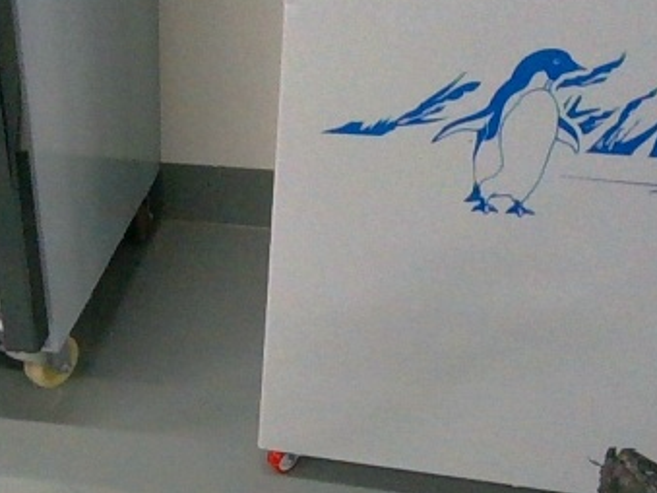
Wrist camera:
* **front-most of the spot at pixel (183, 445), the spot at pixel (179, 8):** The spot at pixel (183, 445)
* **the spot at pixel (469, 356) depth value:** 0.67 metres
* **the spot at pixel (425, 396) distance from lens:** 0.69 metres
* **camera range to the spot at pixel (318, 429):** 0.72 metres
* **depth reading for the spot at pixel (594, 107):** 0.57 metres
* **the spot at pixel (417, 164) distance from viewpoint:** 0.60 metres
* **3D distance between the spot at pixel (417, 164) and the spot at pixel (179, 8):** 0.70 metres
